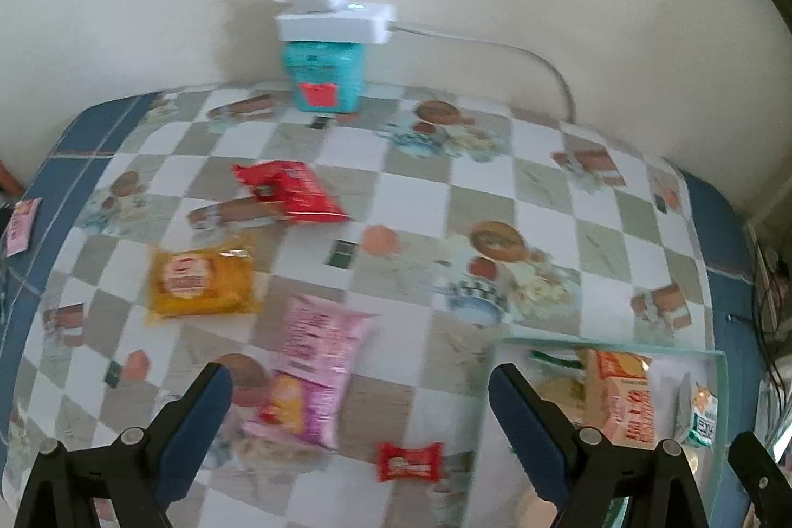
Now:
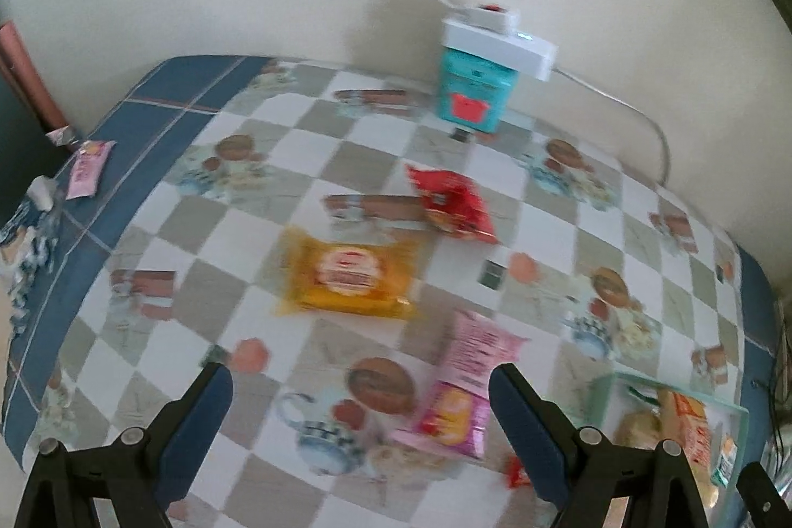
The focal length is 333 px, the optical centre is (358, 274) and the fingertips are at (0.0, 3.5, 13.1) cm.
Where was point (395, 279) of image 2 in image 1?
[227, 276]
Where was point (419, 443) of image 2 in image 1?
[268, 433]
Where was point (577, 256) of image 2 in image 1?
[450, 216]
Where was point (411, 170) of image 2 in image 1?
[238, 169]
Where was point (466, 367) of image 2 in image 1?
[293, 352]
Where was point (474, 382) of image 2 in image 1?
[304, 368]
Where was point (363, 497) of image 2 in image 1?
[239, 491]
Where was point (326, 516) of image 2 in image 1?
[211, 510]
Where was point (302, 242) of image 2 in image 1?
[154, 258]
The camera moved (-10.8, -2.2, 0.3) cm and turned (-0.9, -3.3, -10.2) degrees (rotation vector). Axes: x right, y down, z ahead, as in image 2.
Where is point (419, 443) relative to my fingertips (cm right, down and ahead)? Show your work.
In image 1: (268, 433)
Lens distortion: too large to triangulate
Depth by eye ≈ 20.2 cm
Right of the camera ≈ 4.1 cm
Down from the camera ≈ 11.4 cm
From the fingertips = (right, down, depth) - fingertips = (4.1, 11.4, 20.2) - (0.0, 3.5, 13.1) = (4.1, 7.9, 7.1) cm
If I closed now, would that point be between the fingertips? no
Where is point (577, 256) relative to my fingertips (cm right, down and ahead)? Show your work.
In image 1: (450, 216)
Lens distortion: too large to triangulate
Depth by eye ≈ 27.1 cm
Right of the camera ≈ 21.2 cm
Down from the camera ≈ -1.7 cm
From the fingertips = (right, down, depth) - fingertips = (21.2, -1.7, 27.1) - (0.0, 3.5, 13.1) = (21.2, -5.2, 14.0) cm
If I closed now, would that point be between the fingertips? no
